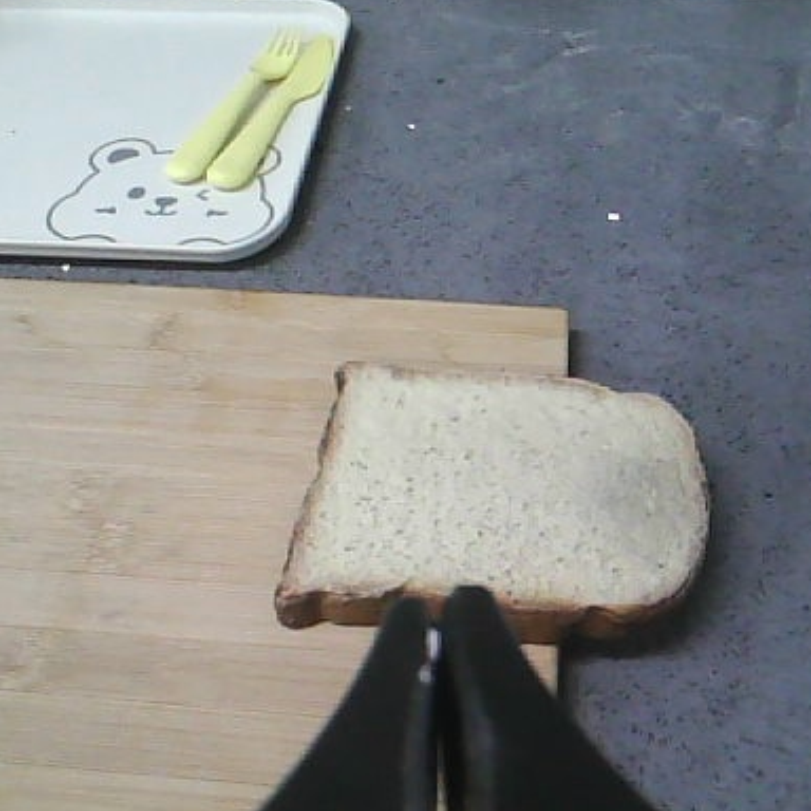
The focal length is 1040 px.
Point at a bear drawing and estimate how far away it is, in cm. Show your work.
Location: (125, 201)
Edges: (77, 187), (268, 201)
Apparent span = √((268 − 77)² + (201 − 187)²) = 192 px
True span ≈ 10.4 cm
Depth = focal length × true span ÷ apparent span = 1040 × 10.4 ÷ 192 = 56.3 cm
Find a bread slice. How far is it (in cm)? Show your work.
Location: (548, 491)
Edges: (309, 493), (706, 520)
Apparent span = √((706 − 309)² + (520 − 493)²) = 398 px
True span ≈ 13.4 cm
Depth = focal length × true span ÷ apparent span = 1040 × 13.4 ÷ 398 = 35.0 cm
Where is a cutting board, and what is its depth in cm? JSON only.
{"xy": [26, 645], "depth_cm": 34.0}
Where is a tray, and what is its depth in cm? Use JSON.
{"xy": [17, 136], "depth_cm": 58.5}
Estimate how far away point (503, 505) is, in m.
0.352
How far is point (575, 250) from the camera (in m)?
0.504
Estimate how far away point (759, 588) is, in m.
0.366
